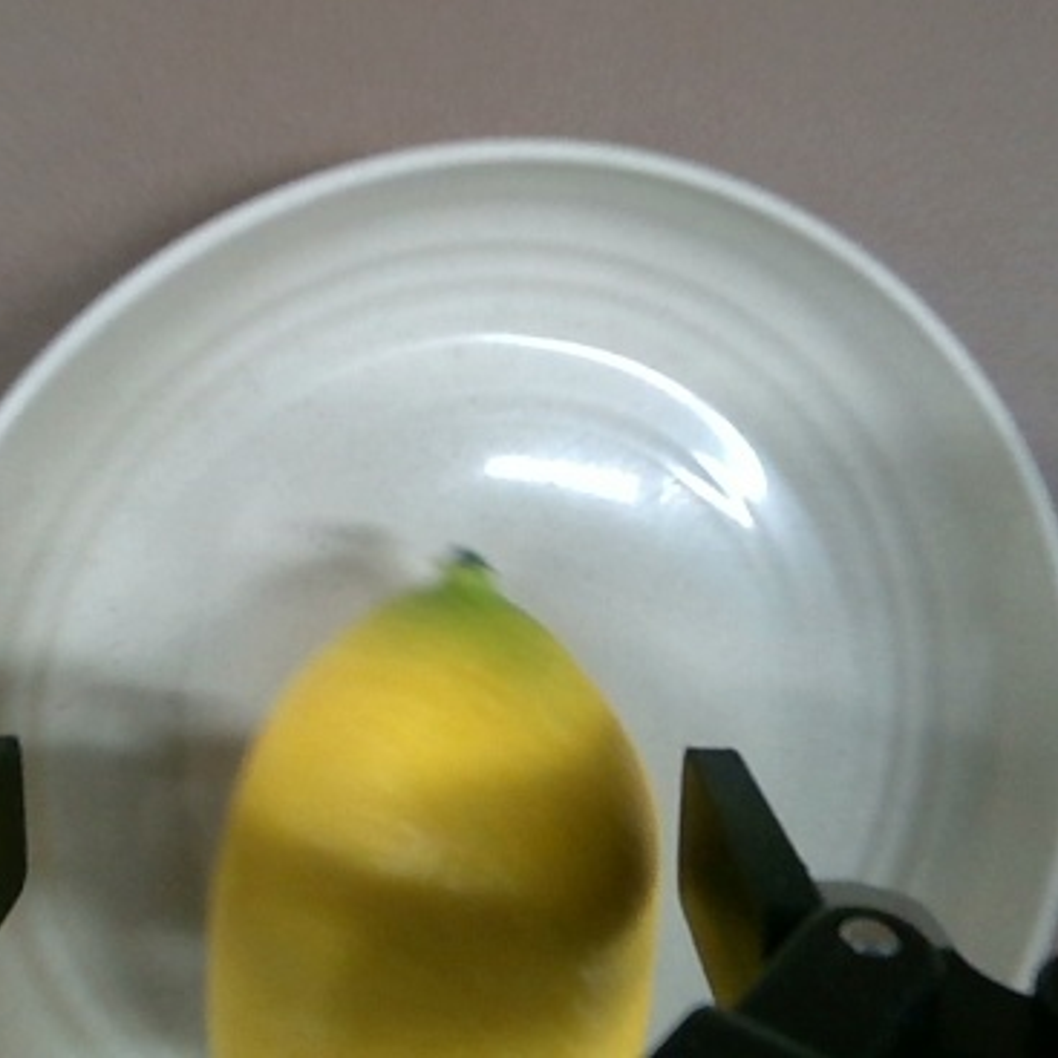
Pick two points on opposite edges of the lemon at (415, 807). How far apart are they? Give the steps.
Physical size: about 5.6 cm
Edges: (229, 807), (652, 807)
Size in the image = 652 - 229 = 423 px
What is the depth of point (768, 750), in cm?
19.4
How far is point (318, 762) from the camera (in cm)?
14.1
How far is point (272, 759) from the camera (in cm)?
14.5
